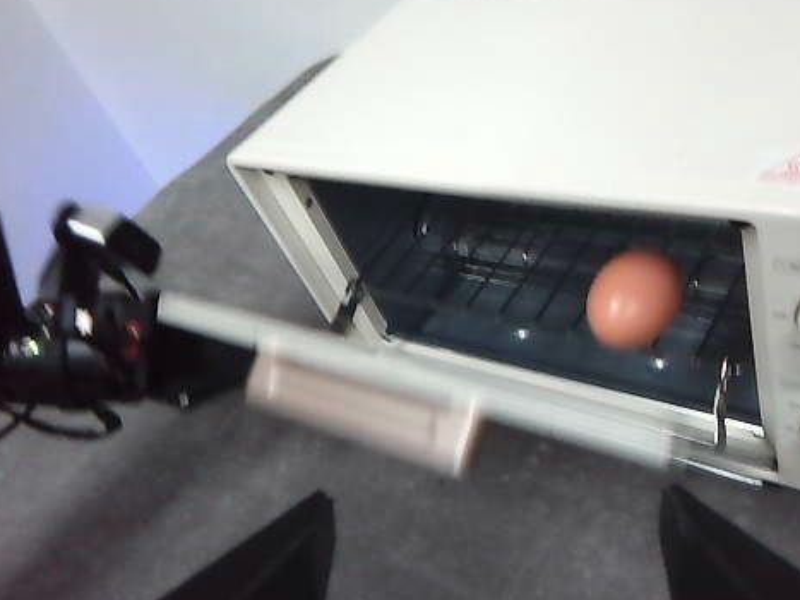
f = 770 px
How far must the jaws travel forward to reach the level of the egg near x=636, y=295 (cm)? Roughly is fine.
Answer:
Estimated 24 cm.
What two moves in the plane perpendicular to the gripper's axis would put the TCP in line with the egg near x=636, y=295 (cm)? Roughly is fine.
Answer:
It's 7 cm to the right and 5 cm down in the gripper's frame.
